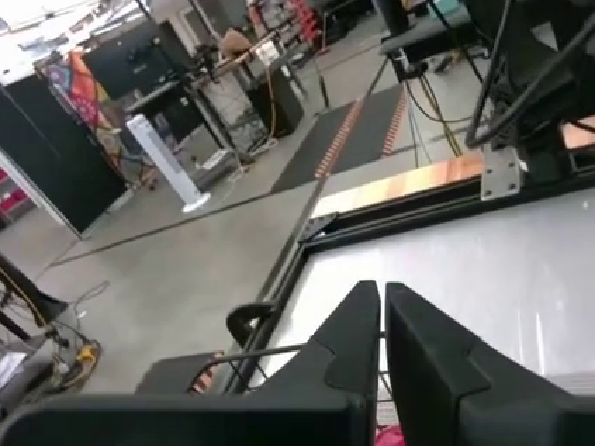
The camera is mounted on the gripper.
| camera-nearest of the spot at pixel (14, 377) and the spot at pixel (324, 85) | the spot at pixel (14, 377) |
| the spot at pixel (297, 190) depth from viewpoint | 3.21 m |
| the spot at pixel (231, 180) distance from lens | 4.14 m |
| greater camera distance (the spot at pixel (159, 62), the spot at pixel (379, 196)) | the spot at pixel (159, 62) |
